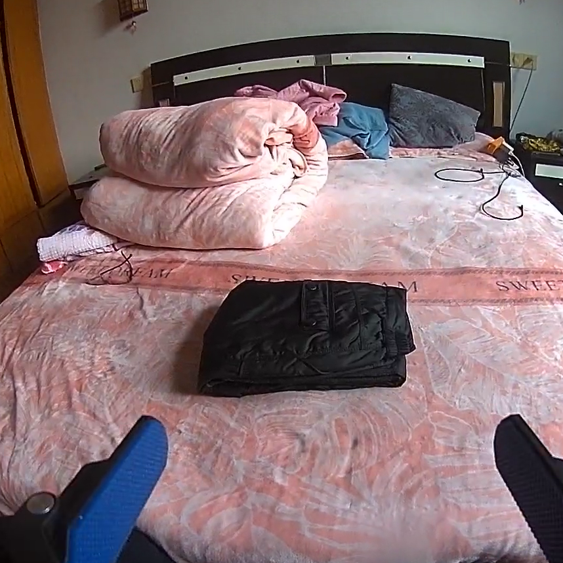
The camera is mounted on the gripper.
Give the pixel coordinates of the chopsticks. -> Not found.
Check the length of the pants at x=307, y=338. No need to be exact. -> Approx. 13 in.
